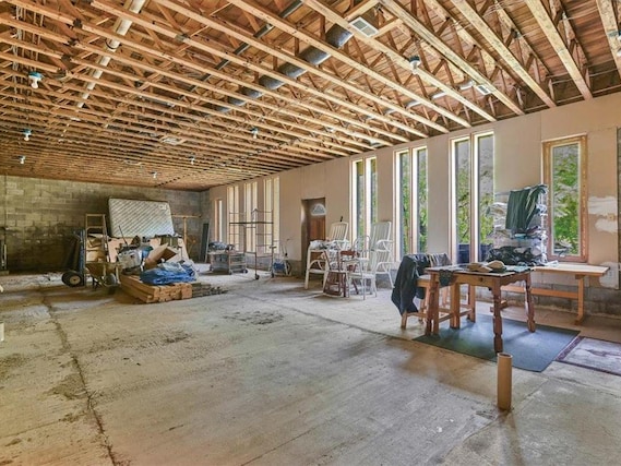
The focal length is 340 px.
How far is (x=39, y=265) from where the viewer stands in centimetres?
1215

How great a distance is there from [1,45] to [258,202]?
334 inches

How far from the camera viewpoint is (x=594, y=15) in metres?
3.55

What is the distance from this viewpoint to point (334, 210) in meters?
9.13

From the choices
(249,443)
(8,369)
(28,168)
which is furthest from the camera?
(28,168)

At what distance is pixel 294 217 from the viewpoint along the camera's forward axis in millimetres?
10507

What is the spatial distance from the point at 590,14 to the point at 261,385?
4.89m

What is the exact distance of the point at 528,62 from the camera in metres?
4.42

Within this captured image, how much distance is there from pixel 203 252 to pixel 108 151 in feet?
24.2

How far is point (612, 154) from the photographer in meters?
4.85

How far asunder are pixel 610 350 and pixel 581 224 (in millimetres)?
2360

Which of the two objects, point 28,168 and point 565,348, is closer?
point 565,348

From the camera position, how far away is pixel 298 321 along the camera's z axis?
4.85 meters

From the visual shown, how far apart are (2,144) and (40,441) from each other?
8254 mm

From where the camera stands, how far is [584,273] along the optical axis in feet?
14.8

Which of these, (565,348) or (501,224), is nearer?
(565,348)

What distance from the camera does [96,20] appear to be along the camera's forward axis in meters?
3.36

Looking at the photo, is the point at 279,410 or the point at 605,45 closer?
the point at 279,410

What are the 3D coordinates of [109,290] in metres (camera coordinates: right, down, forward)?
(-4.26, 1.23, 7.34)

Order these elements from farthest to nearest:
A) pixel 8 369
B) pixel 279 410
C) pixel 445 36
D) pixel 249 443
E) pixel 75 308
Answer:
1. pixel 75 308
2. pixel 445 36
3. pixel 8 369
4. pixel 279 410
5. pixel 249 443

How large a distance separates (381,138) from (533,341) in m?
5.02

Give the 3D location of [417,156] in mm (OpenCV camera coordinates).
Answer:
(2356, -1678, 7528)

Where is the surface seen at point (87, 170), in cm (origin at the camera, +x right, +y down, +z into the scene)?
(-689, -192, 1072)
